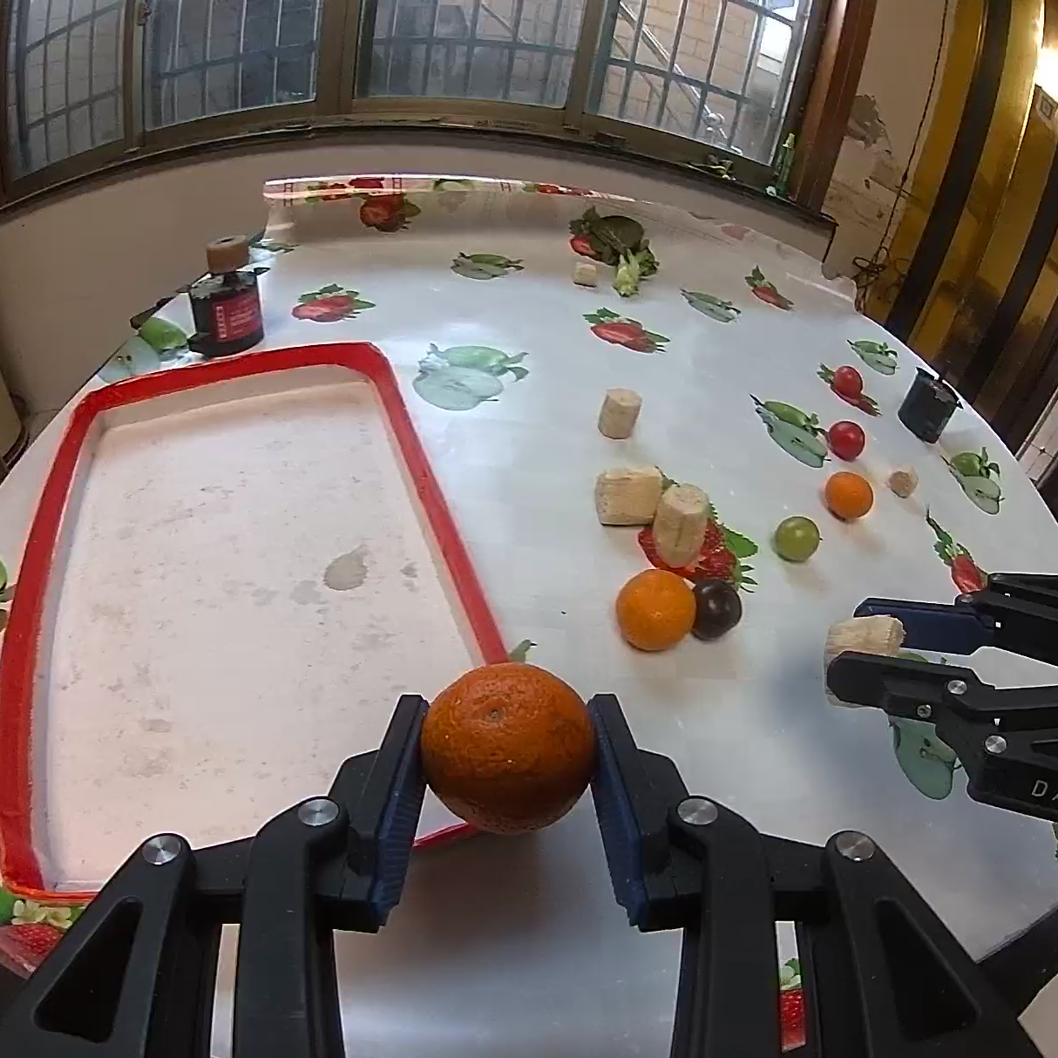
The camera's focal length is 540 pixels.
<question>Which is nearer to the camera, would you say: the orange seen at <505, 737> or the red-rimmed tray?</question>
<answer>Closer: the orange</answer>
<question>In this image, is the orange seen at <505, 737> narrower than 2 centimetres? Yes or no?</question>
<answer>no</answer>
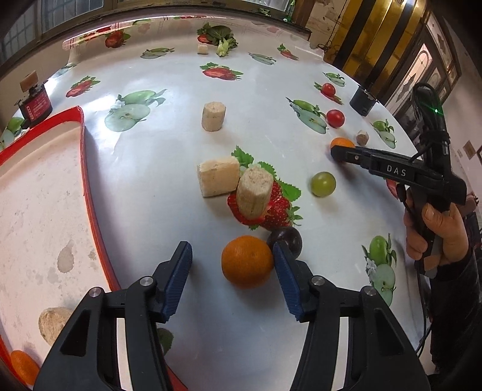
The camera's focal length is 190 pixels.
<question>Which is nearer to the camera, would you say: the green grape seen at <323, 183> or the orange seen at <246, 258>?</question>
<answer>Closer: the orange</answer>
